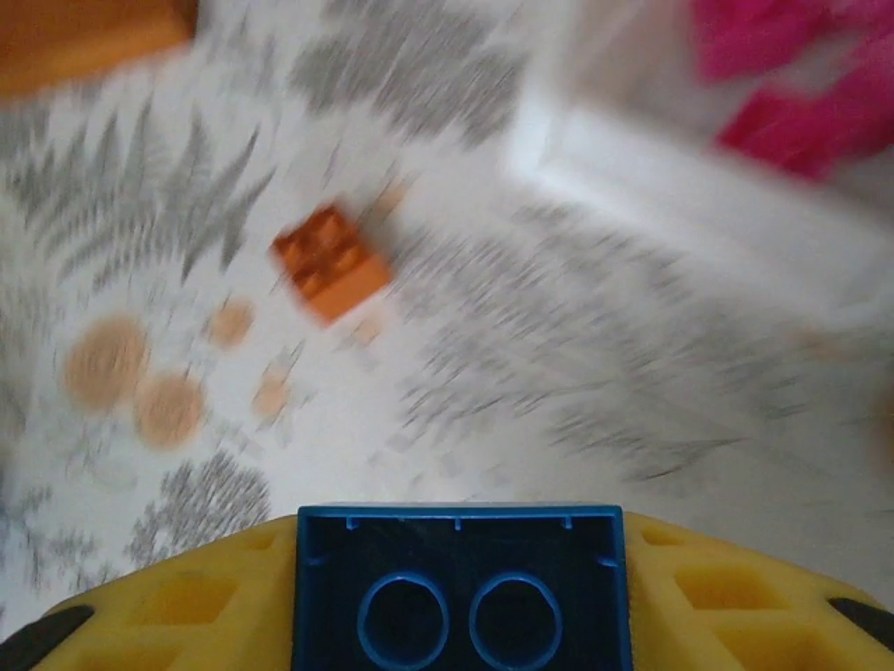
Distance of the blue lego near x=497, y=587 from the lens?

0.075 metres

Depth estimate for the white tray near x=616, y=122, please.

0.152 metres

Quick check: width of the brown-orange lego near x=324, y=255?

0.028 metres

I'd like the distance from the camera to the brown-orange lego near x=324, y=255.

0.191 metres

